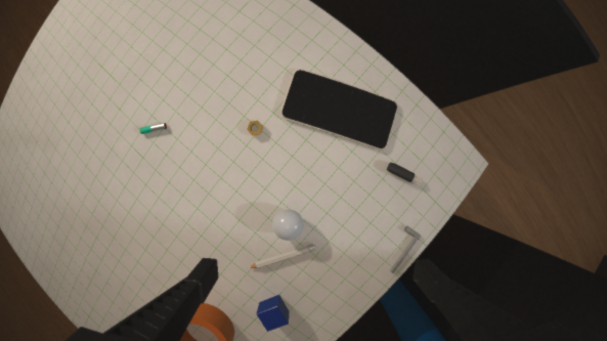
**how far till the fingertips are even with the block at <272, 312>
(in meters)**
0.218 meters

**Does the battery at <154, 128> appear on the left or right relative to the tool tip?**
Left

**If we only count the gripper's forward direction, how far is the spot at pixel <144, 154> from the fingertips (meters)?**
0.265 meters

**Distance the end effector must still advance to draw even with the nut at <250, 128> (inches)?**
10.1 inches

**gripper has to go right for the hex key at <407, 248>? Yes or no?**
Yes

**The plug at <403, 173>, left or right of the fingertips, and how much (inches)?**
Right: 5.4 inches

